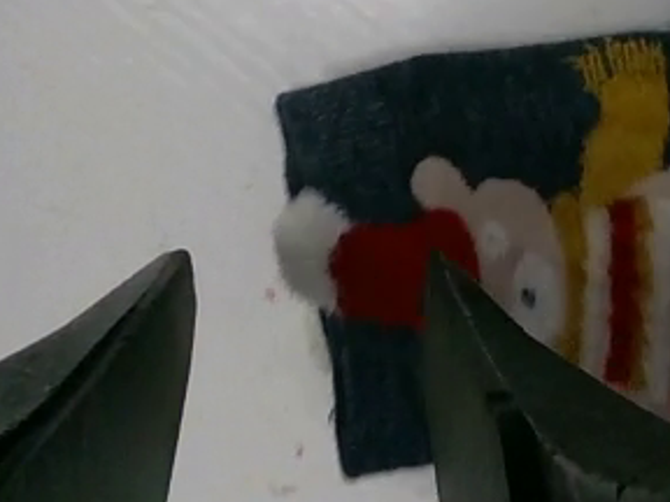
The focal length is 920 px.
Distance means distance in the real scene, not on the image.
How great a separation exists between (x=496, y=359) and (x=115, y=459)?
0.043m

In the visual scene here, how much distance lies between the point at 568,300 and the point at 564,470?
94 mm

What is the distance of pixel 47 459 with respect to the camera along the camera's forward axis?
0.081m

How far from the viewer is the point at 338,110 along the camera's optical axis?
16.7 cm

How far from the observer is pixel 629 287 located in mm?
153

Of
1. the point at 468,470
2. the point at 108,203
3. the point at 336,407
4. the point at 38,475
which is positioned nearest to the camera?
the point at 38,475

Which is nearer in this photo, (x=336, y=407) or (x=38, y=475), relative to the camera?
(x=38, y=475)

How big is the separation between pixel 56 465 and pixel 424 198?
9.4cm

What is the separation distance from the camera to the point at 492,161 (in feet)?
0.513

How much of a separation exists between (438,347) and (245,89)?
0.075m

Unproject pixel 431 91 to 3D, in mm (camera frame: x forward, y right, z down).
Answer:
(159, 17, -28)

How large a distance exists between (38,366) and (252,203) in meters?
0.099

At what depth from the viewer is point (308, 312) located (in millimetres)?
202

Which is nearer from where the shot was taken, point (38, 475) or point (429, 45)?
point (38, 475)

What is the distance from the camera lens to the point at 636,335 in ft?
0.512

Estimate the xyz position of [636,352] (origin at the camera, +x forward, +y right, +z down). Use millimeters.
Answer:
(157, 51, 17)

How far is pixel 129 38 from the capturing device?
0.183 meters

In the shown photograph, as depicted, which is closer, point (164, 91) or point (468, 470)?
point (468, 470)

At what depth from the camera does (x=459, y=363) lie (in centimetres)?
10.6

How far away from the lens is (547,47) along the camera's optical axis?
152 mm

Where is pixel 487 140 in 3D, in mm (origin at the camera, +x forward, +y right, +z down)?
(156, 26, -19)

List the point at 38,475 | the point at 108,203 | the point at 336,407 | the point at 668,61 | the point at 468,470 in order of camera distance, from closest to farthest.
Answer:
the point at 38,475 < the point at 468,470 < the point at 668,61 < the point at 336,407 < the point at 108,203
